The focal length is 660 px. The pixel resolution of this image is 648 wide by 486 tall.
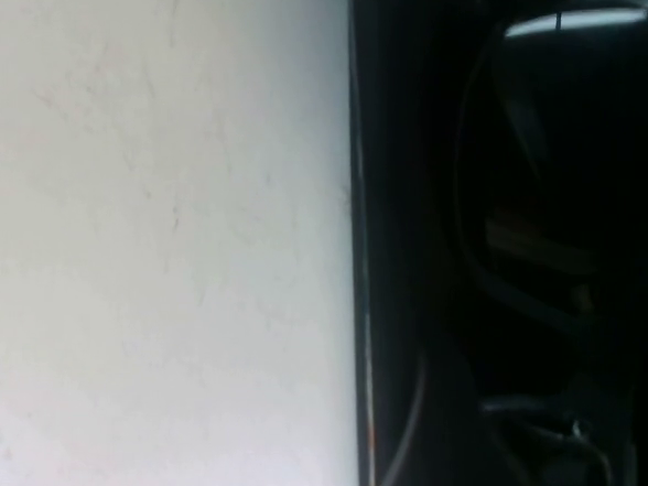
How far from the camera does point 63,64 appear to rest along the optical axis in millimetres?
147

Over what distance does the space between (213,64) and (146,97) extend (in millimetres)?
17

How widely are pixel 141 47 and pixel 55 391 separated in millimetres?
87

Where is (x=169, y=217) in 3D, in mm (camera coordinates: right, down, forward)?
(-36, -6, 153)

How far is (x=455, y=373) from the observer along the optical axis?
100 mm

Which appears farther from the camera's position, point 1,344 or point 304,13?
point 1,344

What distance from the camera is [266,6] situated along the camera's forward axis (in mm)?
142

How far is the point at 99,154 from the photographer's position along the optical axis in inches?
5.94

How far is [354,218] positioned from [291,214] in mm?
14

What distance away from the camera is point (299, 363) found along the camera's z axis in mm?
159

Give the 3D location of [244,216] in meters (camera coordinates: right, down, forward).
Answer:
(-0.018, -0.006, 0.152)

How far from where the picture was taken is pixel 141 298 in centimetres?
15.8

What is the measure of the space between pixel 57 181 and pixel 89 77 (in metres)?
0.025

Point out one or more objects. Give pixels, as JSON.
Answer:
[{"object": "glasses", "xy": [559, 184]}]

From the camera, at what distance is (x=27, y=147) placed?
0.497 feet

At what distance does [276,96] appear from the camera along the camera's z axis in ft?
0.479
